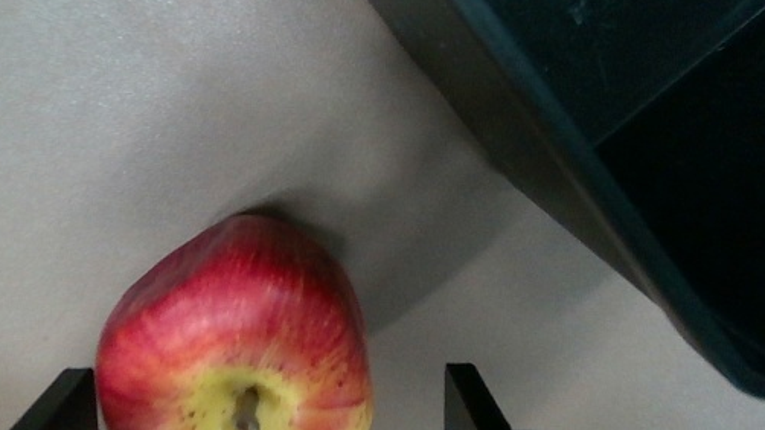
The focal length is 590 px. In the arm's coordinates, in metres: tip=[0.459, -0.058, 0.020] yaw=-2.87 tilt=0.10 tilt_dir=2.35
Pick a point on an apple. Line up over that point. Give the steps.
Apple: at (233, 380)
Spot straight below the gripper: (274, 379)
Gap right in the image ≈ -0.008 m
Gap up in the image ≈ 0.019 m
Image right, in the arm's axes = (cos(yaw), sin(yaw)) = (cos(-2.87), sin(-2.87)) = (-0.963, -0.268)
Image up, in the arm's axes = (-sin(yaw), cos(yaw)) = (0.268, -0.963)
Move = gap right × image right + gap up × image up = -0.008 × (-0.963, -0.268) + 0.019 × (0.268, -0.963) = (0.013, -0.016) m
New position = tip + move = (0.459, -0.058) + (0.013, -0.016) = (0.472, -0.074) m
Length of the move = √(0.013² + (-0.016)²) = 0.021 m
Lined up to begin with (within 0.02 m)? 0.021 ≥ 0.02, so no
